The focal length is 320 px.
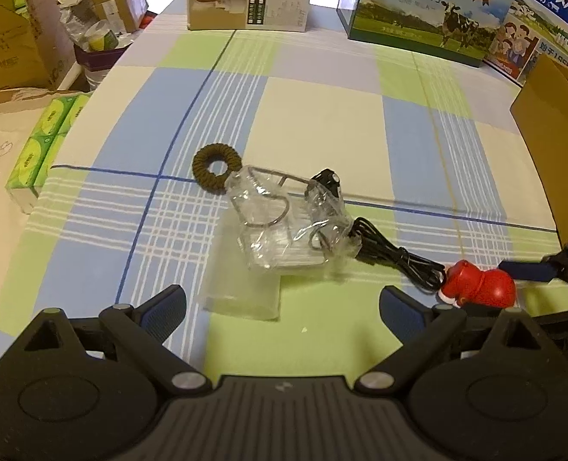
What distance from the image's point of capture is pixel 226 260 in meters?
0.240

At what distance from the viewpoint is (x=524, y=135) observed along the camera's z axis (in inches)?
15.15

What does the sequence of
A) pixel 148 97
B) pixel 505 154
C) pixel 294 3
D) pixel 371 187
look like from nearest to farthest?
pixel 371 187 → pixel 148 97 → pixel 505 154 → pixel 294 3

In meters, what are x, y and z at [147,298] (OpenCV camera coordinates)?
(-0.102, 0.052, 0.222)

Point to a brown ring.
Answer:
(217, 165)

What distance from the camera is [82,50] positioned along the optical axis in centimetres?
74.0

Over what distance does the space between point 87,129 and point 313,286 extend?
291 millimetres

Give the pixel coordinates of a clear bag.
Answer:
[289, 226]

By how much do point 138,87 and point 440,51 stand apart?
492mm

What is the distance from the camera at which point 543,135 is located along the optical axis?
0.336 meters

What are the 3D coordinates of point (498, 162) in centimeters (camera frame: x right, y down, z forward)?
(28.4, -8.6, 34.9)

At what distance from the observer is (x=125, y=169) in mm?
277

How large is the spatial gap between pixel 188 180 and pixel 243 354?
15.9 centimetres

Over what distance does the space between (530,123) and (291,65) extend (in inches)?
14.85

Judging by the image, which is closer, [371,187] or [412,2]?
[371,187]

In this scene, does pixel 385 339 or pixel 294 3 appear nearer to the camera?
pixel 385 339

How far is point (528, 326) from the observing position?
72 millimetres

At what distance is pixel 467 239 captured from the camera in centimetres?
28.3

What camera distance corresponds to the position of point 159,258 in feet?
0.789
